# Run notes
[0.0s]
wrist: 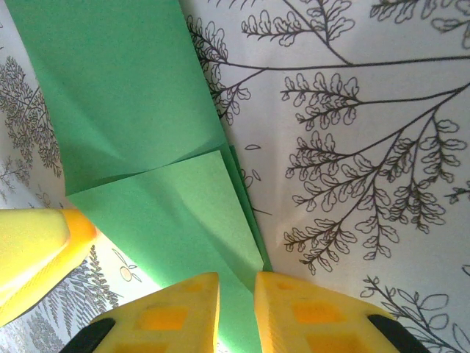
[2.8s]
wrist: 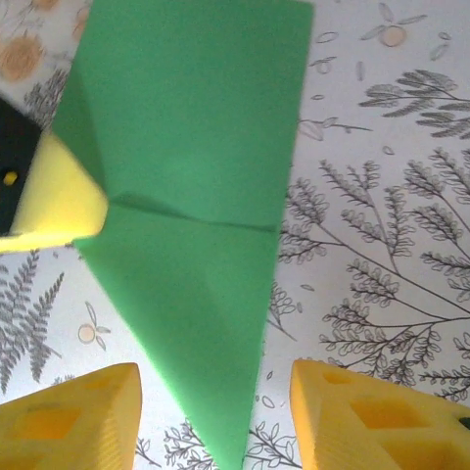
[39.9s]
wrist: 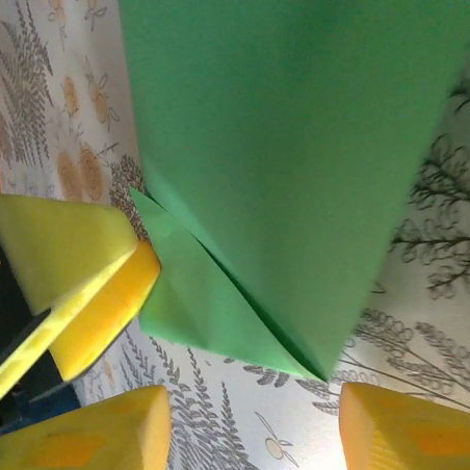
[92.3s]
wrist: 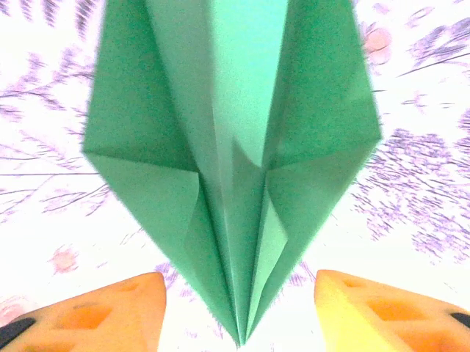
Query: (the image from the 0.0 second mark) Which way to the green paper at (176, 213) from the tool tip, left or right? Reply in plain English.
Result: Horizontally, the green paper at (176, 213) is offset from the gripper to the left.
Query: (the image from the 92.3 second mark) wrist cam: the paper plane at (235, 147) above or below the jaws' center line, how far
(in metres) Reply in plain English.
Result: In the end effector's frame, the paper plane at (235, 147)'s up/down displacement from the approach line is 0.032 m up.
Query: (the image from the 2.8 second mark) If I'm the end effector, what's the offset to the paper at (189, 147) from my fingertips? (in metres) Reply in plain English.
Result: To touch the paper at (189, 147), the robot must shift its gripper 0.010 m to the left, 0.036 m up and 0.097 m forward.
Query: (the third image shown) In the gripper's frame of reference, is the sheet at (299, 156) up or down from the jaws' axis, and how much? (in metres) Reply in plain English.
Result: Aligning the fingers with the sheet at (299, 156), as seen in the wrist camera, takes a vertical move of 0.051 m up.
